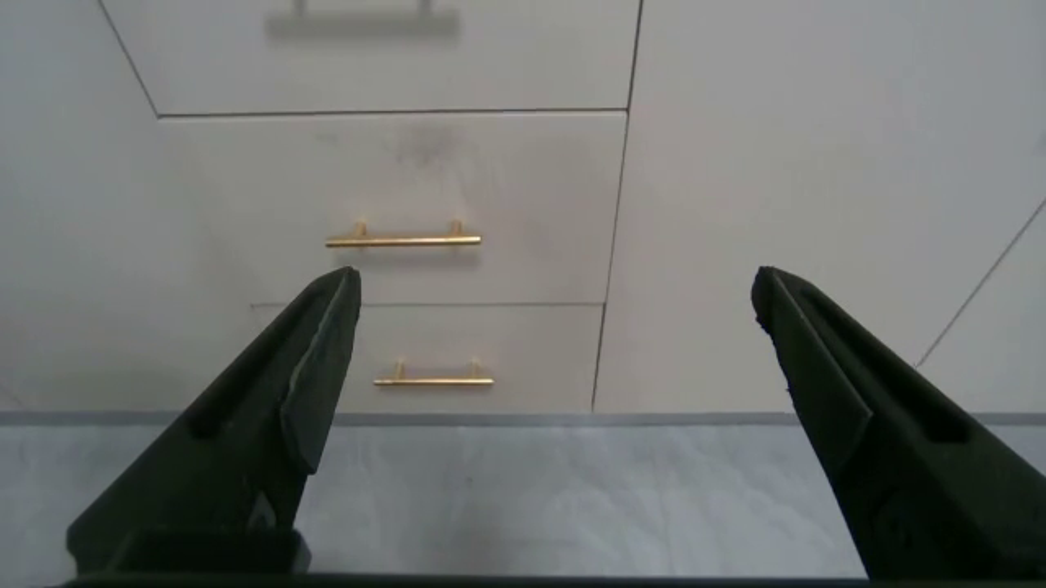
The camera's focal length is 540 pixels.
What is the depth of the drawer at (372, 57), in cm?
42.1
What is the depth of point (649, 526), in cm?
71.9
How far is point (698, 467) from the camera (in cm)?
76.4
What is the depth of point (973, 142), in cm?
46.9
